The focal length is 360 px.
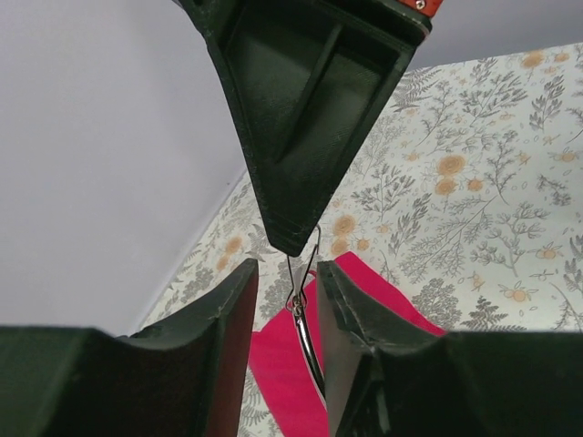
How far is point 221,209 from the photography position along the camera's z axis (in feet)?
2.586

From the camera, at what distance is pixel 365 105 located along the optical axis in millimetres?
118

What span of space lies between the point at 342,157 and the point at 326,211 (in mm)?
487

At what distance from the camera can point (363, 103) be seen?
118 millimetres

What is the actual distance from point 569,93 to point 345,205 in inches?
13.64

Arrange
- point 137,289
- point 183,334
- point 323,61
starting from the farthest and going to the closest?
point 137,289 → point 323,61 → point 183,334

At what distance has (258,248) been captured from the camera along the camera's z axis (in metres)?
0.648

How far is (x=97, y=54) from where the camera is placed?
0.607 m

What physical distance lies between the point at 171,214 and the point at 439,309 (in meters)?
0.563

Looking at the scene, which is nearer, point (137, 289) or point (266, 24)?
point (266, 24)

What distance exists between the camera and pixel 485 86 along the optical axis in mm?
572

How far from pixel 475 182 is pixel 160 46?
616mm

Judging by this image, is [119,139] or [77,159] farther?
[119,139]

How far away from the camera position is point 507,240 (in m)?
0.413

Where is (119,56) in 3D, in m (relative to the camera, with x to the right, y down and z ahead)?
(-0.314, -0.301, 0.632)

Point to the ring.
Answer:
[310, 341]

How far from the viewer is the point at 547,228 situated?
397 millimetres

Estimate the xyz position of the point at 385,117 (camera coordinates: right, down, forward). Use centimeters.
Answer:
(17.3, -19.9, 66.5)
